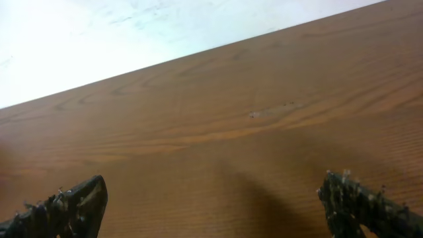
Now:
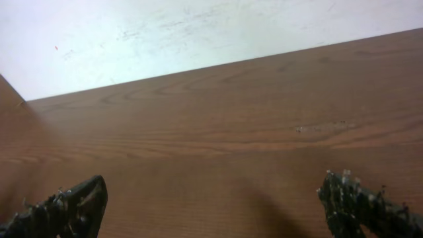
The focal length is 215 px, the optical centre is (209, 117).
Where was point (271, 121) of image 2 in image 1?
[227, 110]
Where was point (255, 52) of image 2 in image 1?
[210, 43]
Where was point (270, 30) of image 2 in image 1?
[222, 19]
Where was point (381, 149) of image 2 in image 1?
[324, 124]
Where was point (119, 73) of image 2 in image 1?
[72, 77]
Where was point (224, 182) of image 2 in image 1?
[182, 176]
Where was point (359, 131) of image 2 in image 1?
[305, 110]
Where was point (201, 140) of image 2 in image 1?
[160, 137]
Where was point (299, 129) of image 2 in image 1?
[253, 114]
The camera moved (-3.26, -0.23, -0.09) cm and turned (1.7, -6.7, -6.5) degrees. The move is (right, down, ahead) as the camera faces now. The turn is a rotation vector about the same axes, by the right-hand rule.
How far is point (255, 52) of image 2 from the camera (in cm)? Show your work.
Same point in image 1: (210, 43)
Lens distortion: small
Without the rotation = (210, 43) rotated by (-1.7, 6.7, 6.5) degrees = (243, 51)
Parallax in x = 243 − 255 = -12 px
Pixels from centre = 243 − 209 = 34 px
Depth = (focal length × move right − pixels from centre × move ahead) / parallax = (215 × (-3.26) − 34 × (-0.09)) / (-12) = (-700.9 − (-3.06)) / (-12) = -697.84 / (-12) = 58.2 cm
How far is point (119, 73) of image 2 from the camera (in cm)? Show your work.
Same point in image 1: (72, 77)
Lens distortion: small
Without the rotation = (72, 77) rotated by (-1.7, 6.7, 6.5) degrees = (110, 73)
Parallax in x = 110 − 119 = -9 px, too small to triangulate
Estimated depth ≈ 72.1 cm
